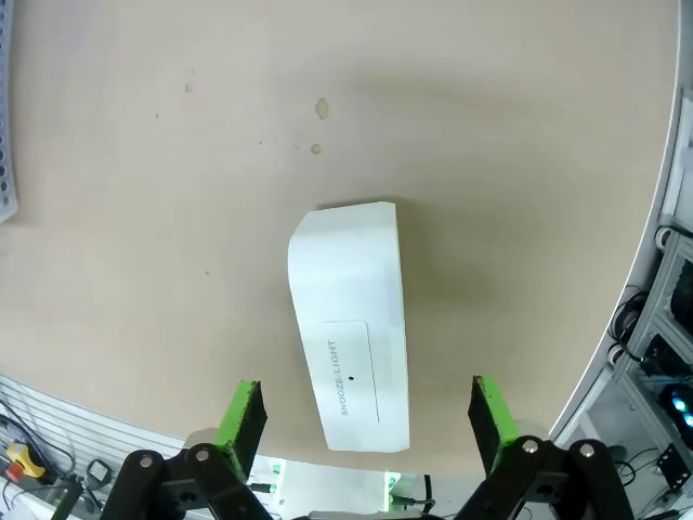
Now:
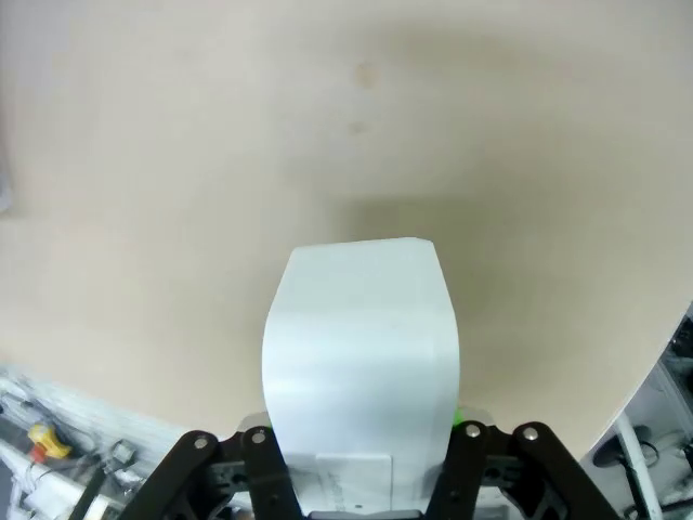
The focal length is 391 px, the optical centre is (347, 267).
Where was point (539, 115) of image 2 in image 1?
[460, 135]
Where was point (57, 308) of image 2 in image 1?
[53, 308]
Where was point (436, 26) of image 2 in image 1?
[377, 69]
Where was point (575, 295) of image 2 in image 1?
[505, 286]
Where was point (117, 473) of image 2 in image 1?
[94, 493]
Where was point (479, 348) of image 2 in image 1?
[424, 336]
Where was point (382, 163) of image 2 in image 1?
[336, 177]
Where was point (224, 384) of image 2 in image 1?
[203, 377]
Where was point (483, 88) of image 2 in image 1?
[414, 116]
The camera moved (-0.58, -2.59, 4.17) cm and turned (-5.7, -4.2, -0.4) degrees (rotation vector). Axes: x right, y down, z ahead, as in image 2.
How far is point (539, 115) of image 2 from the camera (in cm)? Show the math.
Same point in image 1: (460, 135)
Lens distortion: too large to triangulate
Depth ≈ 14.6 cm
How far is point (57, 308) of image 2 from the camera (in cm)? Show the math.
Same point in image 1: (53, 308)
Lens distortion: too large to triangulate
Depth ≈ 24.8 cm
